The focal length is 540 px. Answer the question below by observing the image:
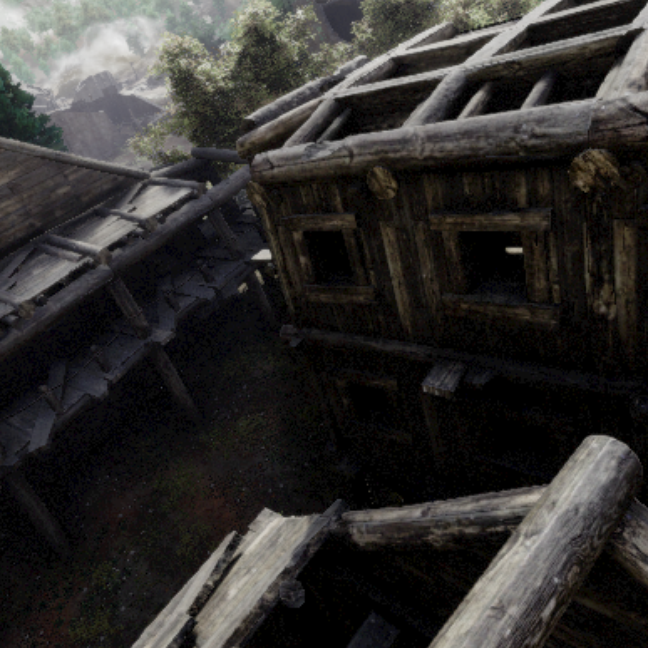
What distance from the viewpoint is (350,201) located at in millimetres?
6853

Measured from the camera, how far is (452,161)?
5.87 meters

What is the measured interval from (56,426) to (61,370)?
6.51ft

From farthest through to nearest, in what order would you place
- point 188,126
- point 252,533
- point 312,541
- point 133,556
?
1. point 188,126
2. point 133,556
3. point 252,533
4. point 312,541

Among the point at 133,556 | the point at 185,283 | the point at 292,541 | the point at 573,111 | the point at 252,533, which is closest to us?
the point at 573,111

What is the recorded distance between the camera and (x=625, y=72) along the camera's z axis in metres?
5.70

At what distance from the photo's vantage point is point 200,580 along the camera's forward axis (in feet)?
23.2

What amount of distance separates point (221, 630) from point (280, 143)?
8.04 m

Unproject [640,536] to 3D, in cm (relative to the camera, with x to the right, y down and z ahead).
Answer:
(214, 145, 398)

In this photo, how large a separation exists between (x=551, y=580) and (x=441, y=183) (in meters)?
4.20

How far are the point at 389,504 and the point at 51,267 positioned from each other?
33.4 ft

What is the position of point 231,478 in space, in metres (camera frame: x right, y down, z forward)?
(-2.47, 4.01, 14.04)

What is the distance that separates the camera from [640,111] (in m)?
4.75

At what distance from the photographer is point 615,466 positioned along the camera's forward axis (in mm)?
4030

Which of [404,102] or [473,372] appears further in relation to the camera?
[404,102]

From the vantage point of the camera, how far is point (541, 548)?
11.5 ft

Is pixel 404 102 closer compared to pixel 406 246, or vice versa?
pixel 406 246

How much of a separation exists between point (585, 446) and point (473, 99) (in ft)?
15.8

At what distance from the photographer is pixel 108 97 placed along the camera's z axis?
6477 centimetres

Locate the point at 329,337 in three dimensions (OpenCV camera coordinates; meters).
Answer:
(0.04, 0.20, 8.63)

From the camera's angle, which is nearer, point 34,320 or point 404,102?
point 404,102

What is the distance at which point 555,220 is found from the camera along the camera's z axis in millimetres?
5692

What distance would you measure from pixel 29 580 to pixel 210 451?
5.22 metres
